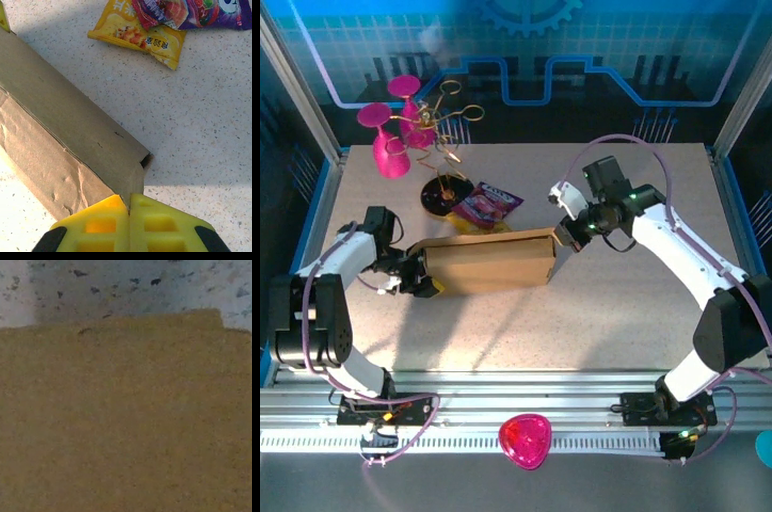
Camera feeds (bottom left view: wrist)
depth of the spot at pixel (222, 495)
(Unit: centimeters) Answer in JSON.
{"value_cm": 6.8}

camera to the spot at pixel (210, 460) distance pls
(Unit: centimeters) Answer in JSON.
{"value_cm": 6.9}

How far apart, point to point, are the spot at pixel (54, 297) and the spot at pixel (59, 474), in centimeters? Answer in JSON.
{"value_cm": 5.6}

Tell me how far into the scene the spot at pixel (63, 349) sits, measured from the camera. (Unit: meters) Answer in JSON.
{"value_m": 0.075}

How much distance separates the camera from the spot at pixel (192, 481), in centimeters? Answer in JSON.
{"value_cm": 6.8}

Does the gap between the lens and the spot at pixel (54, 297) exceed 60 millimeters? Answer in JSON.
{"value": true}

